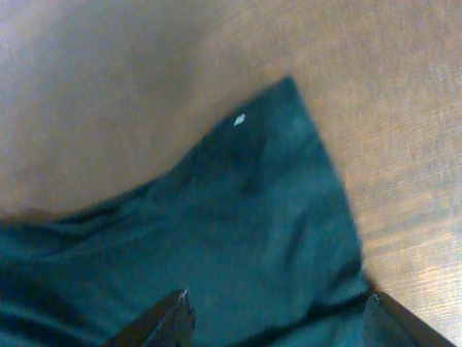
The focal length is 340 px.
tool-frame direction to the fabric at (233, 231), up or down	Down.
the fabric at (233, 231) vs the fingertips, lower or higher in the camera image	Higher.
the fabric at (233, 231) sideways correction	Left: 1.2 in.
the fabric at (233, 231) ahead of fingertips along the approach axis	5.1 in.
